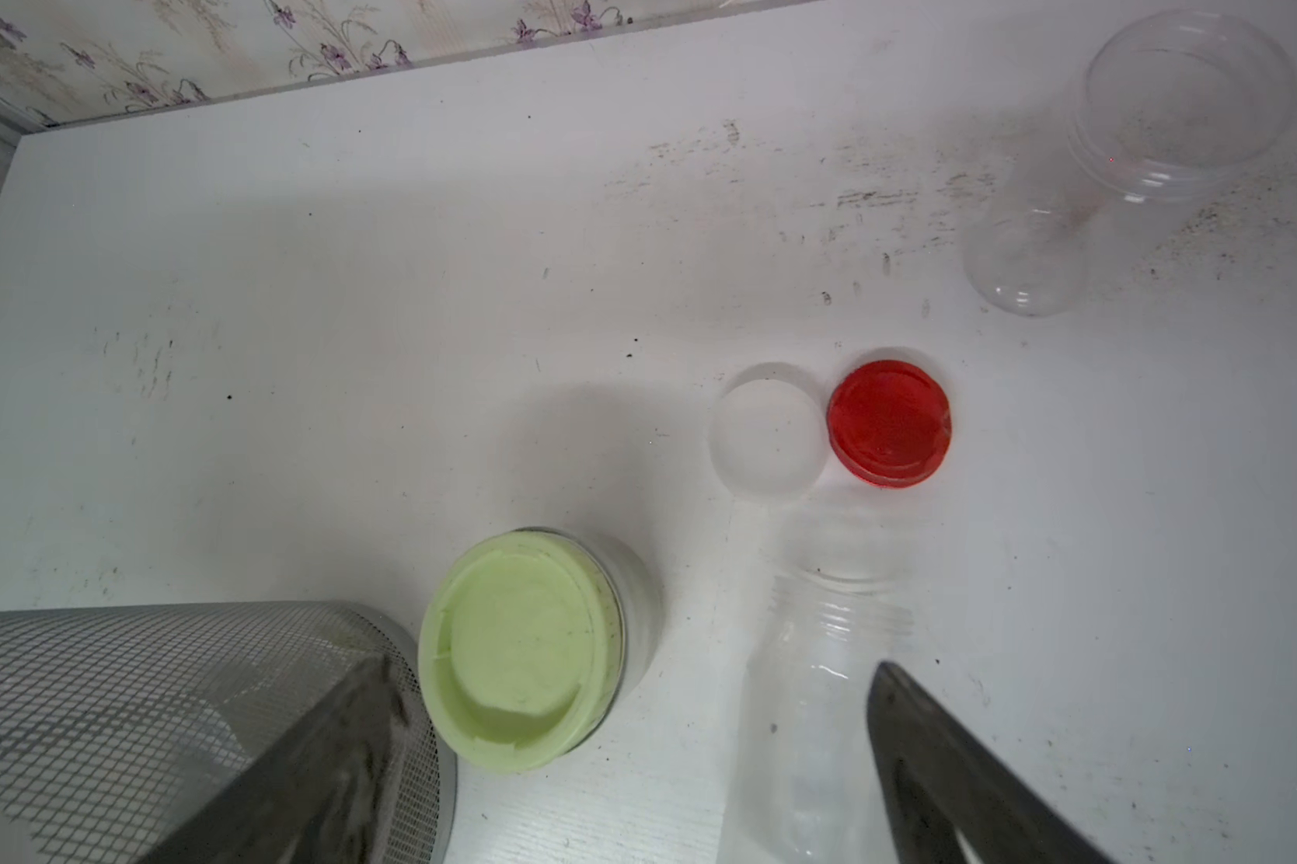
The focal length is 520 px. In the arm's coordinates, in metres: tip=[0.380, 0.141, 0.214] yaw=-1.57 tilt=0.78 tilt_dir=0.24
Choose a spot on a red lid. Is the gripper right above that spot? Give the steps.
Red lid: pixel (888, 423)
Going straight down, the gripper lands at: (713, 605)
Offset right in the picture ~ 0.097 m
Offset up in the picture ~ 0.089 m
Picture right, in the arm's axes = (cos(yaw), sin(yaw)) = (cos(-1.57), sin(-1.57)) = (0.001, -1.000)
Picture up, in the arm's axes = (-sin(yaw), cos(yaw)) = (1.000, 0.001)
Move = offset right * picture right + offset up * picture up = 0.097 * (0.001, -1.000) + 0.089 * (1.000, 0.001) = (0.089, -0.097) m
Target = tip + move = (0.380, 0.141) + (0.089, -0.097) = (0.469, 0.044) m
Distance to move = sqrt(0.089**2 + (-0.097)**2) = 0.132 m
Lined up (within 0.02 m)? 0.132 >= 0.02, so no
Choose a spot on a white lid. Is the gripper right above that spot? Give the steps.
White lid: pixel (765, 430)
Going straight down, the gripper lands at: (713, 605)
Offset right in the picture ~ 0.034 m
Offset up in the picture ~ 0.089 m
Picture right, in the arm's axes = (cos(yaw), sin(yaw)) = (cos(-1.57), sin(-1.57)) = (0.001, -1.000)
Picture up, in the arm's axes = (-sin(yaw), cos(yaw)) = (1.000, 0.001)
Move = offset right * picture right + offset up * picture up = 0.034 * (0.001, -1.000) + 0.089 * (1.000, 0.001) = (0.089, -0.034) m
Target = tip + move = (0.380, 0.141) + (0.089, -0.034) = (0.469, 0.107) m
Distance to move = sqrt(0.089**2 + (-0.034)**2) = 0.095 m
Lined up (within 0.02 m)? 0.095 >= 0.02, so no
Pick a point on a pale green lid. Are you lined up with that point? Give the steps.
Pale green lid: pixel (520, 650)
Going straight down, the gripper lands at: (713, 605)
Offset right in the picture ~ -0.068 m
Offset up in the picture ~ -0.010 m
Picture right, in the arm's axes = (cos(yaw), sin(yaw)) = (cos(-1.57), sin(-1.57)) = (0.001, -1.000)
Picture up, in the arm's axes = (-sin(yaw), cos(yaw)) = (1.000, 0.001)
Move = offset right * picture right + offset up * picture up = -0.068 * (0.001, -1.000) + (-0.010) * (1.000, 0.001) = (-0.010, 0.068) m
Target = tip + move = (0.380, 0.141) + (-0.010, 0.068) = (0.370, 0.209) m
Distance to move = sqrt((-0.010)**2 + 0.068**2) = 0.069 m
Lined up (within 0.02 m)? 0.069 >= 0.02, so no
